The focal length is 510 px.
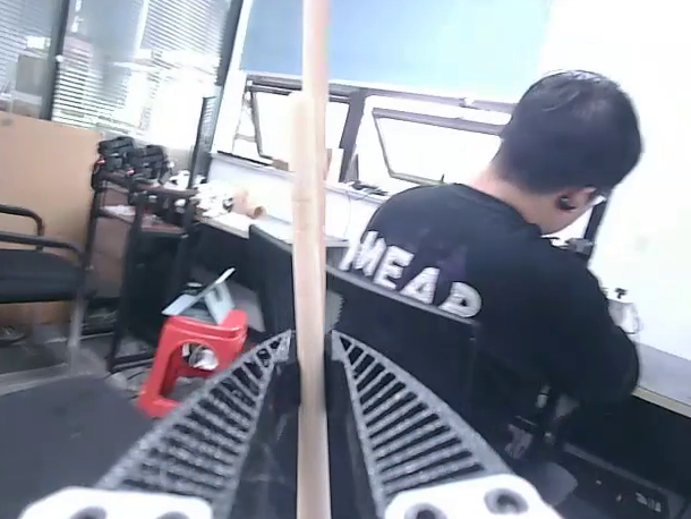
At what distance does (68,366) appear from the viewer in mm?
1703

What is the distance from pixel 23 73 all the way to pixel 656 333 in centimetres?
257.1

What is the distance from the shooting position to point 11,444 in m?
0.484

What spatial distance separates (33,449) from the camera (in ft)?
1.593

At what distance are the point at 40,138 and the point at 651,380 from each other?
2065mm

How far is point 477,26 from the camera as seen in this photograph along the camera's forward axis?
183.4 centimetres

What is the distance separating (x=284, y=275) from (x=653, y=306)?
3.986 ft

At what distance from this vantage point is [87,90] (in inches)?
90.99

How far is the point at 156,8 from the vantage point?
2.370 m

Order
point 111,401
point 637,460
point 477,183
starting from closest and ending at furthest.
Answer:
point 111,401 < point 477,183 < point 637,460

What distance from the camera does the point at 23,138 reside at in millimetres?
1853

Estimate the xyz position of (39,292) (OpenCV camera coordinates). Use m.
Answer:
(-0.917, 0.100, 1.545)

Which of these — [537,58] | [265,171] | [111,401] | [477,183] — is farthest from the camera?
[265,171]

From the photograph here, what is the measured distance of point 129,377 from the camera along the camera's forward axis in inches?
66.64

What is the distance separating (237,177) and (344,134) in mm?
529

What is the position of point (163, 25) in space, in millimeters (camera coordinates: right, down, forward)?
(-847, -1091, 2395)

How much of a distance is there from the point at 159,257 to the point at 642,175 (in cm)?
161.9

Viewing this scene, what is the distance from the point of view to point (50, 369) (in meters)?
1.663

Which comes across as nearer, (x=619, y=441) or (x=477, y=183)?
(x=477, y=183)

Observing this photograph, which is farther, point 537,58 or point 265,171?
point 265,171

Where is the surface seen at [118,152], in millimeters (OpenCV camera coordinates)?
(-799, -377, 1811)

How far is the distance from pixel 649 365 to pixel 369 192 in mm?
1177
